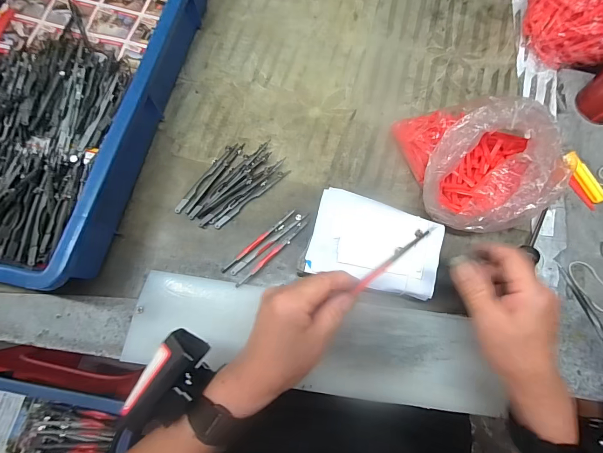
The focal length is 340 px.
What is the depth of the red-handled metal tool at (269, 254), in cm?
37.5
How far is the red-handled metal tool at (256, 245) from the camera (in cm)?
38.3
